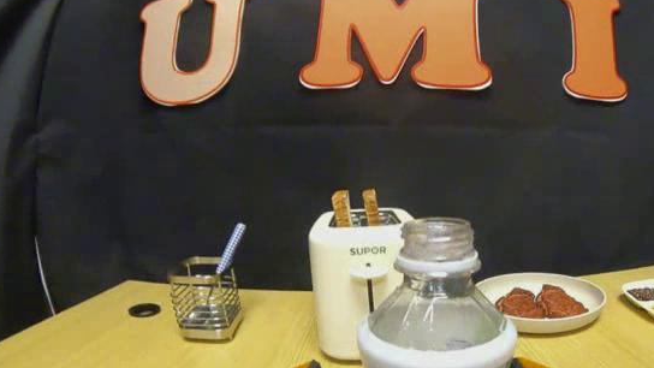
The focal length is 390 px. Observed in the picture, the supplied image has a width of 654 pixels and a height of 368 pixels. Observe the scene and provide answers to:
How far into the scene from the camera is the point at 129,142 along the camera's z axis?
2.502 feet

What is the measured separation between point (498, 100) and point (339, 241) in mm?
445

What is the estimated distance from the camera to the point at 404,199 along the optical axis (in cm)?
66.4

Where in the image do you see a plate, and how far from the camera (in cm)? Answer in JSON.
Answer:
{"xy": [588, 316], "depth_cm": 36.7}

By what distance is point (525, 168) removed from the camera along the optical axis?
24.97 inches

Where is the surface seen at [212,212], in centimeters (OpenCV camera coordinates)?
(-22.2, 5.9, 73.3)

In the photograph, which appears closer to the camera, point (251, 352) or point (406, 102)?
point (251, 352)

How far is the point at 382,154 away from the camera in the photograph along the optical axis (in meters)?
0.664

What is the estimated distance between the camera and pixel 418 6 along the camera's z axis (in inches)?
25.29

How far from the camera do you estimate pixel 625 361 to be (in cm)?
27.5

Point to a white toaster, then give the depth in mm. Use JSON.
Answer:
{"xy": [349, 295], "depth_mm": 376}

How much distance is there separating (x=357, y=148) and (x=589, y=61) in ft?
1.633

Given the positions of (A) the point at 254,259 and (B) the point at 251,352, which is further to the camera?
(A) the point at 254,259

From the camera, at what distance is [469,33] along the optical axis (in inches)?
24.86

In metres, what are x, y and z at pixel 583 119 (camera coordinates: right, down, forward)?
(0.472, -0.148, 0.618)

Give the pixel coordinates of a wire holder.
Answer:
[206, 301]

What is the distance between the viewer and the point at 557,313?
1.320 feet

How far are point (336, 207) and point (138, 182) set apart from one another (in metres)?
0.498

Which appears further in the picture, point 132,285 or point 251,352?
point 132,285

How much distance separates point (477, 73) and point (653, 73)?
42.3 centimetres
